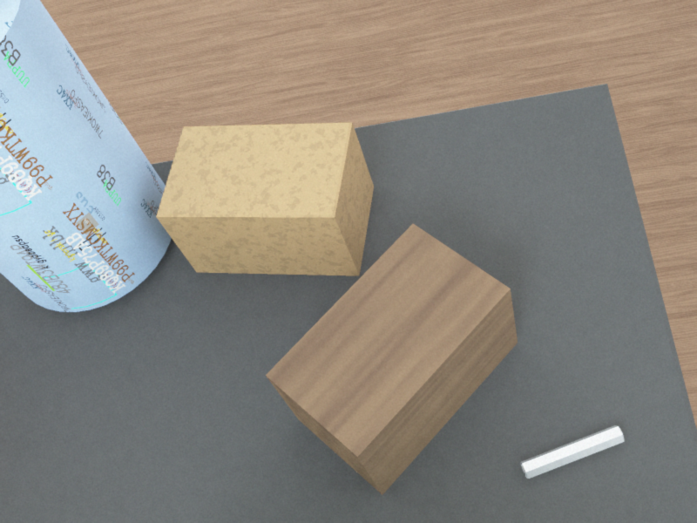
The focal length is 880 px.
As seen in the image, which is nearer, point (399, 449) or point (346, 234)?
point (399, 449)

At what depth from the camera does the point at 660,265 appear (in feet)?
4.28

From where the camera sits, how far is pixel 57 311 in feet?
1.20

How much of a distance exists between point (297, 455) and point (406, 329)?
6.6 centimetres

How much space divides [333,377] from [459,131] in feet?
0.45

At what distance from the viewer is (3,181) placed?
0.29 metres

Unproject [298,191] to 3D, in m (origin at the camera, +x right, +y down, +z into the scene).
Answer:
(-0.018, -0.025, 0.316)

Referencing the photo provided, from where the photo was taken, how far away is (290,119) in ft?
5.29

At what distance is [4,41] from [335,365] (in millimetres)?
140

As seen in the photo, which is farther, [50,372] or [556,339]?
[50,372]

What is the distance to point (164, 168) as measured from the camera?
0.40 metres

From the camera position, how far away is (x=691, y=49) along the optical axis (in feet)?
4.90

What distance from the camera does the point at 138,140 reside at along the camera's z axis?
65.76 inches

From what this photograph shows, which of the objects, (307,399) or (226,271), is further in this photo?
(226,271)

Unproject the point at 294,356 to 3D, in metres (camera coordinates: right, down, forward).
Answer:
(-0.017, 0.031, 0.286)

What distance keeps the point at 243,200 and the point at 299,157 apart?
0.086 ft

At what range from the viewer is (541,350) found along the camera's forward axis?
311 millimetres
